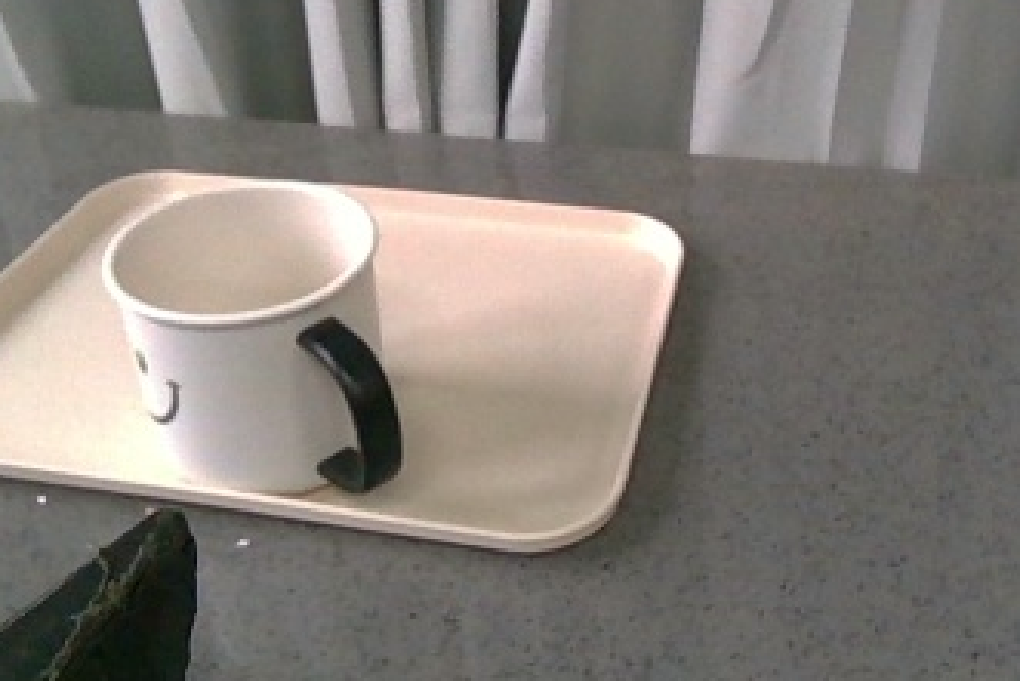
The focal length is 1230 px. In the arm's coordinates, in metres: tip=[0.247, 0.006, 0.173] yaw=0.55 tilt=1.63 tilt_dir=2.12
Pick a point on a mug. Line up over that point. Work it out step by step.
Mug: pixel (244, 285)
Spot straight below the gripper: below the image
Error right in the image ≈ -0.152 m
Error up in the image ≈ 0.351 m
Image right, in the arm's axes = (cos(yaw), sin(yaw)) = (cos(0.55), sin(0.55)) = (0.853, 0.523)
Image up, in the arm's axes = (-sin(yaw), cos(yaw)) = (-0.523, 0.853)
Move = error right * image right + error up * image up = -0.152 * (0.853, 0.523) + 0.351 * (-0.523, 0.853) = (-0.313, 0.220) m
Target = tip + move = (0.247, 0.006) + (-0.313, 0.220) = (-0.066, 0.226) m
Distance to move = sqrt((-0.313)^2 + 0.220^2) = 0.383 m
Lined up before moving (within 0.02 m)? 0.383 >= 0.02, so no
